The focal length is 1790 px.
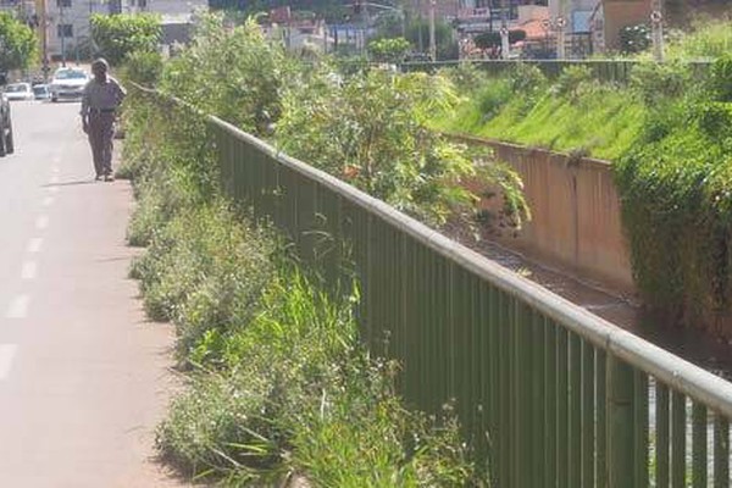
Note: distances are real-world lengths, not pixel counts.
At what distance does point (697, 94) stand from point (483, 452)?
64.7ft

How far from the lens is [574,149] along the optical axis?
30.1 metres

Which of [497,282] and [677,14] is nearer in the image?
[497,282]

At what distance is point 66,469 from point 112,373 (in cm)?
272

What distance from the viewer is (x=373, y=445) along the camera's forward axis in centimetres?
693

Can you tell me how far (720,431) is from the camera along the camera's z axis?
397 cm

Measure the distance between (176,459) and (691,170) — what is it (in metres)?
13.4

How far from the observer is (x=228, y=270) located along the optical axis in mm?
11750

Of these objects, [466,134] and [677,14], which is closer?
[466,134]

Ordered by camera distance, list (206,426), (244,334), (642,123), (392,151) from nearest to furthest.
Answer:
(206,426), (244,334), (392,151), (642,123)

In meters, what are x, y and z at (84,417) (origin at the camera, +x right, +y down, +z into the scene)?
(-1.53, 0.94, 9.73)

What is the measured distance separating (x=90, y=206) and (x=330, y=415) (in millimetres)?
16817

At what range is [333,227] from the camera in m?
9.28

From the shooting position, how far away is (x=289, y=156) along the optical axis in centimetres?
1217

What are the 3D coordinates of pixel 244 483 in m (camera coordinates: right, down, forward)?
(-0.53, 1.04, 7.77)

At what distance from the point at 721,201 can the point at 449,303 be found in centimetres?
1329

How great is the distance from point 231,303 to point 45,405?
1.48m

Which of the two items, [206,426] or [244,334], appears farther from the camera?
[244,334]

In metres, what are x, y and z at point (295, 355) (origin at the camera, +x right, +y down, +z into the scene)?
(-0.33, 0.52, 8.39)

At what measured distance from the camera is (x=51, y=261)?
57.6ft

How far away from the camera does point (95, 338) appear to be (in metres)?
12.7

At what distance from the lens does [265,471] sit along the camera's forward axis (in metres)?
7.79

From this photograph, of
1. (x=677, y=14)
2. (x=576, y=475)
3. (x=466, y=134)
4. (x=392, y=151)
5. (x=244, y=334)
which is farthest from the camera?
(x=677, y=14)
